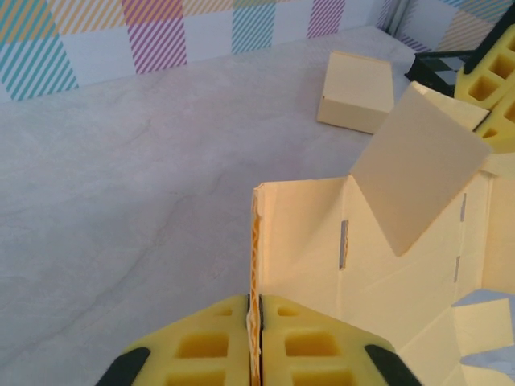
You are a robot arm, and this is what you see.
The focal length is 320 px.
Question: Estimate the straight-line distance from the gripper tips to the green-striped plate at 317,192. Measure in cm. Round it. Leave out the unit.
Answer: No green-striped plate in view.

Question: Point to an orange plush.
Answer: Not in frame.

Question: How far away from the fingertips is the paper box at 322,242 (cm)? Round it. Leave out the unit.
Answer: 4

